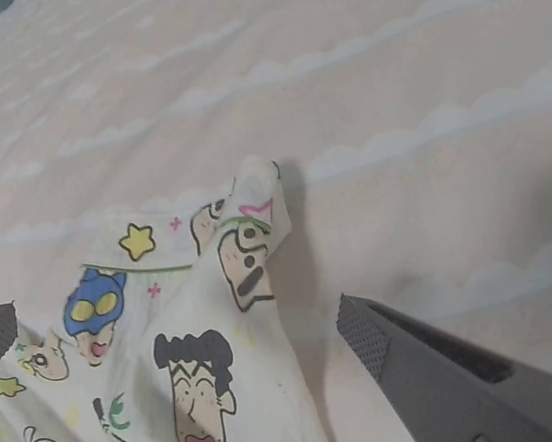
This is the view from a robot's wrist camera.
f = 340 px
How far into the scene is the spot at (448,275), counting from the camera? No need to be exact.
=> approximately 0.14 meters
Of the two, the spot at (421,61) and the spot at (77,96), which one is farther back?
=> the spot at (77,96)
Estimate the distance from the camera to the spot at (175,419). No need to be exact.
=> approximately 0.15 meters
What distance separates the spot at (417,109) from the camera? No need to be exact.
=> approximately 0.17 meters
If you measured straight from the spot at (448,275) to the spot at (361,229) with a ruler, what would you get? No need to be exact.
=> approximately 0.04 meters
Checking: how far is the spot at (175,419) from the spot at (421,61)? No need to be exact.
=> approximately 0.22 meters
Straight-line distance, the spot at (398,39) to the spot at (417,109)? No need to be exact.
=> approximately 0.05 meters
